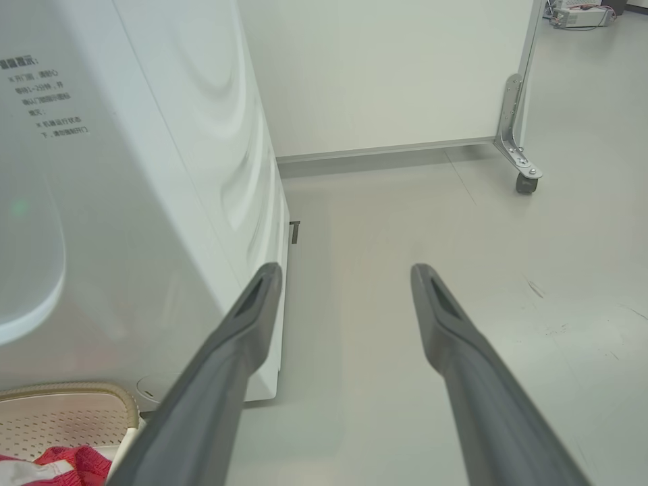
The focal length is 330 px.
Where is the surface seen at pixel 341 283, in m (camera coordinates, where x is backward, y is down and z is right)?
(-0.627, 0.075, 0.034)

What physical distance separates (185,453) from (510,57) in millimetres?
885

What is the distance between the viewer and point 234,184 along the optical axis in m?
0.39

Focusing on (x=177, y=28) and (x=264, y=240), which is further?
(x=264, y=240)

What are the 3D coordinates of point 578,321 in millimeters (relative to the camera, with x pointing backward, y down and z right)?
(-508, 124, 400)

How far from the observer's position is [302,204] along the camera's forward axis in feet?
2.71

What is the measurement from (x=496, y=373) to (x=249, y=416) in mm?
466

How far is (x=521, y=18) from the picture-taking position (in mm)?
642

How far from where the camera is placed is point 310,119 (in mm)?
797

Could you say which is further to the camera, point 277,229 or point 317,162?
point 317,162

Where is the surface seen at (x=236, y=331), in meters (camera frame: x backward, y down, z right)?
(-0.076, 0.020, -0.020)

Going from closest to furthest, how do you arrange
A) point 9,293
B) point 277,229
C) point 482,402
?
point 482,402 → point 9,293 → point 277,229

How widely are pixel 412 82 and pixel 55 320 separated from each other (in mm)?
756

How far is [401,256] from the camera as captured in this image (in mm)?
661

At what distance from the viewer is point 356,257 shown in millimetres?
673

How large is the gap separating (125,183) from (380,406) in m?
0.41

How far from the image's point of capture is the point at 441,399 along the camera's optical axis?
0.45 metres

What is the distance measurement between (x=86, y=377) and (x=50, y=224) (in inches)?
8.66

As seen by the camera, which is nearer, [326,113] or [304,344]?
[304,344]

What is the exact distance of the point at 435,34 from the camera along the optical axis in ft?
2.18

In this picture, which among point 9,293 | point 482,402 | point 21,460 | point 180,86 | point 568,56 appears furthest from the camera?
point 568,56

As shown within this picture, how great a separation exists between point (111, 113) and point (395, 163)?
0.81 m

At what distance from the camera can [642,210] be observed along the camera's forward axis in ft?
2.19
